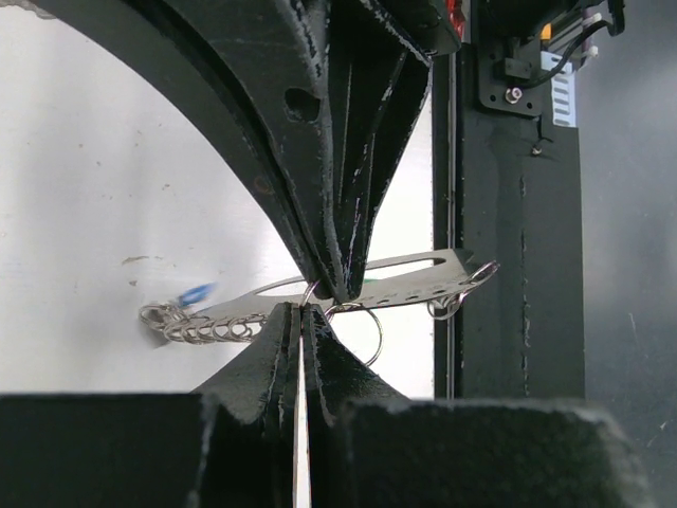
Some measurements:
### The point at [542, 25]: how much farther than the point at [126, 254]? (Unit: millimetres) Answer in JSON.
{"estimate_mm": 109}

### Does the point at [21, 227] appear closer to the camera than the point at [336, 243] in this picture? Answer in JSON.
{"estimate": false}

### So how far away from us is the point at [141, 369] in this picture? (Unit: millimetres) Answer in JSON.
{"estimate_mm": 300}

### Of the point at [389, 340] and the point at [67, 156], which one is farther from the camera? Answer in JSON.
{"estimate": "point at [389, 340]"}

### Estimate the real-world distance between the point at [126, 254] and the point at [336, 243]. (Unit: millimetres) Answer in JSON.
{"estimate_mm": 222}

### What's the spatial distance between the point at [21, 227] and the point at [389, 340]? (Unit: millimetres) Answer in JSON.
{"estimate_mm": 273}

